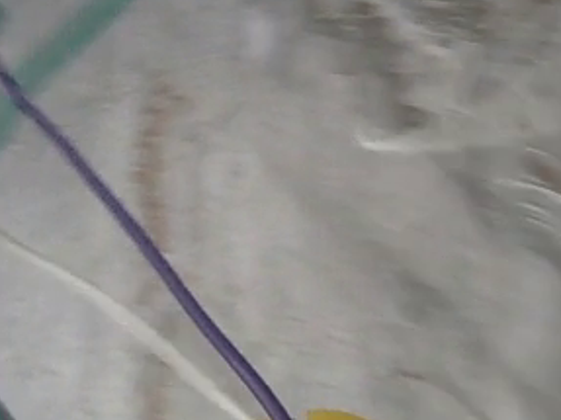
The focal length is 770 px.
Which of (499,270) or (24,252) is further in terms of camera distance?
(24,252)

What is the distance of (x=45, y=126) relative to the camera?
26.7 centimetres

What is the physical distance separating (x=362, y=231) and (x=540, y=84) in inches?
2.16

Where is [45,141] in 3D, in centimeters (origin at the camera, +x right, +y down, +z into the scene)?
(-8.0, -2.4, 26.2)

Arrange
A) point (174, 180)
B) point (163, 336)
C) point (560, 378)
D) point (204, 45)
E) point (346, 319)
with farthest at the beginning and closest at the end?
point (204, 45) > point (174, 180) > point (163, 336) > point (346, 319) > point (560, 378)

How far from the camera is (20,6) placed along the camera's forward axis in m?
0.319

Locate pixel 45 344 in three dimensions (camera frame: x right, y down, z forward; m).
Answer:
(-0.065, 0.037, 0.214)

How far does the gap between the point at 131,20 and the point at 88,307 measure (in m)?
0.113

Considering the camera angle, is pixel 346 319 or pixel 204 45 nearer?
pixel 346 319

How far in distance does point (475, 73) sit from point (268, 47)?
0.226 ft

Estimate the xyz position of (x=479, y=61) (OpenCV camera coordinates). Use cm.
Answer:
(5.1, -3.8, 19.1)

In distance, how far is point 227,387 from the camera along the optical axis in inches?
7.09

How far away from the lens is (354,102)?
204 millimetres

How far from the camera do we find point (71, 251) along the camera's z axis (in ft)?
0.749

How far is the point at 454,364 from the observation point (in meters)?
0.157

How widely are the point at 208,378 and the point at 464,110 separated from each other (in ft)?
0.294

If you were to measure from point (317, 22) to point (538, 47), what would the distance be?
0.069 metres

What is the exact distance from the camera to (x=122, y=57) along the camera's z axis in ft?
0.870

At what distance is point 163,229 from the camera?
8.45 inches

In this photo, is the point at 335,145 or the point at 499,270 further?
the point at 335,145

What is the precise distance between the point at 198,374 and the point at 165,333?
17 millimetres

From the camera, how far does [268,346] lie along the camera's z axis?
0.590 feet

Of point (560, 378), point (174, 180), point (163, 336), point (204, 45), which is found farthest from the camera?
point (204, 45)
